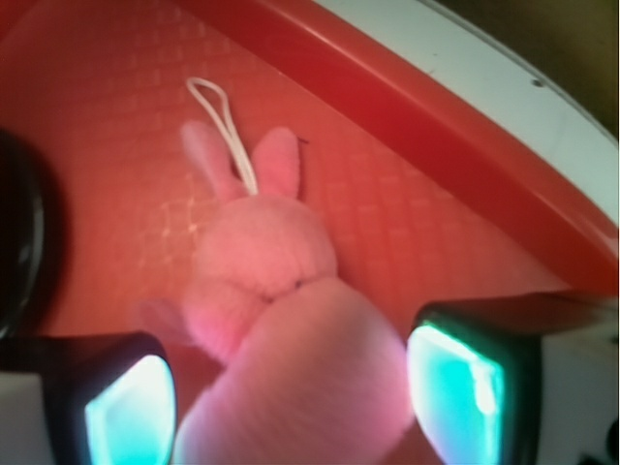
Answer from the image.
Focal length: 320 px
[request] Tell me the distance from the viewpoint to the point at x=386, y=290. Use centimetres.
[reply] approx. 9.4 centimetres
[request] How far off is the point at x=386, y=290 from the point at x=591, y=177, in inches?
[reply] approx. 3.4 inches
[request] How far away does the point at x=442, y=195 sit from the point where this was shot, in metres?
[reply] approx. 0.098 metres
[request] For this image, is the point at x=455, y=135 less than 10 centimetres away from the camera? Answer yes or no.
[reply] yes
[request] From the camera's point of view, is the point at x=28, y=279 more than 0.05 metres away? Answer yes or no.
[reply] yes
